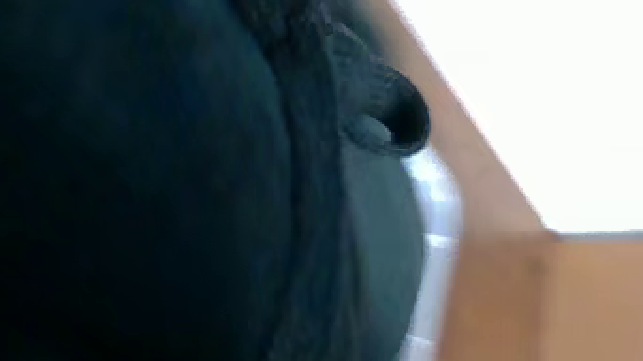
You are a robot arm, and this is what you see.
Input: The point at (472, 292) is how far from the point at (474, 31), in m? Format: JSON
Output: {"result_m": 0.293}
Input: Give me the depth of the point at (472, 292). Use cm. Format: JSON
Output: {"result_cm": 72.3}
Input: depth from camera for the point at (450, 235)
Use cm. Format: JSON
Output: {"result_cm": 68.2}
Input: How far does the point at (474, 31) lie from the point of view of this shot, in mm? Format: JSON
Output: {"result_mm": 634}
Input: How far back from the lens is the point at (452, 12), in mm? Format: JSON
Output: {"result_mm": 615}
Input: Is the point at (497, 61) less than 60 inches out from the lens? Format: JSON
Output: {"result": true}
